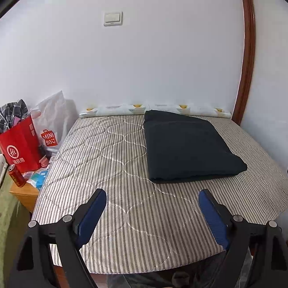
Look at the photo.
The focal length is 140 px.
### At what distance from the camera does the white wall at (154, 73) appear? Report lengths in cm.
64.8 centimetres.

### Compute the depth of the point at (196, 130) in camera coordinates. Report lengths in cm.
41.1 centimetres.

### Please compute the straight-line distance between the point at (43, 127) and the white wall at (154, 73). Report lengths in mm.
637 millimetres.

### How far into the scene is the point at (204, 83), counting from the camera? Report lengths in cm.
69.9 centimetres.

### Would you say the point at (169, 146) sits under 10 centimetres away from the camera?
No.

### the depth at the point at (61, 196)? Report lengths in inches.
10.4 inches.

